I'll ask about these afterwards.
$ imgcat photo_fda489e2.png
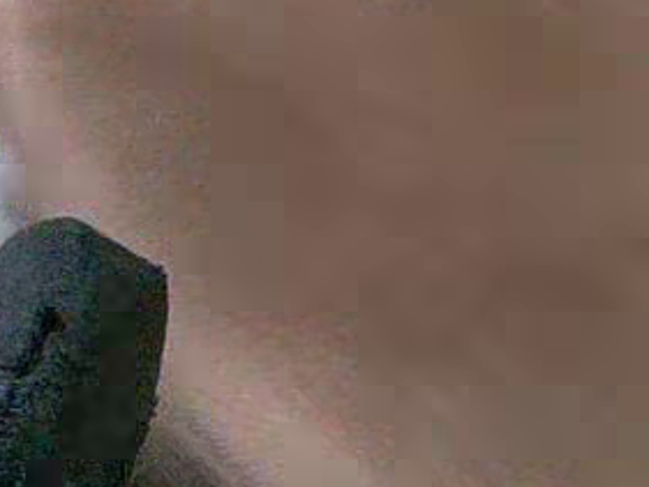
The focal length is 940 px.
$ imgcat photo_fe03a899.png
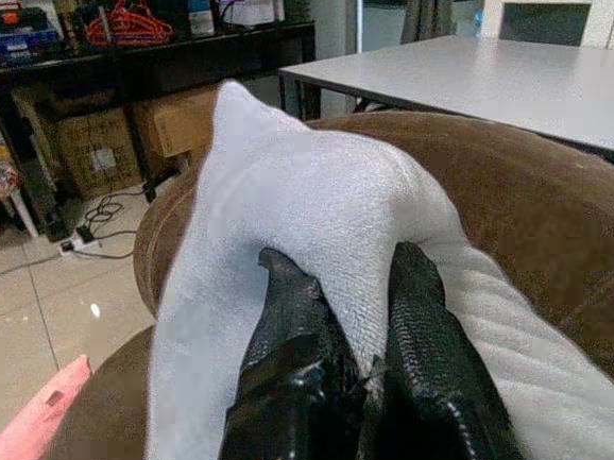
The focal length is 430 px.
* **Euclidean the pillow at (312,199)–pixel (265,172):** 23 millimetres
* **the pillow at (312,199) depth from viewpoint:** 80 millimetres
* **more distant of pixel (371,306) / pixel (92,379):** Pixel (92,379)
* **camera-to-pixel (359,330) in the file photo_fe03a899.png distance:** 64 millimetres
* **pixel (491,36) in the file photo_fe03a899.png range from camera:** 1252 millimetres
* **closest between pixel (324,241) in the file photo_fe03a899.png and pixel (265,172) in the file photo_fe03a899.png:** Pixel (324,241) in the file photo_fe03a899.png
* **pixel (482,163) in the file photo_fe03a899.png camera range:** 557 millimetres
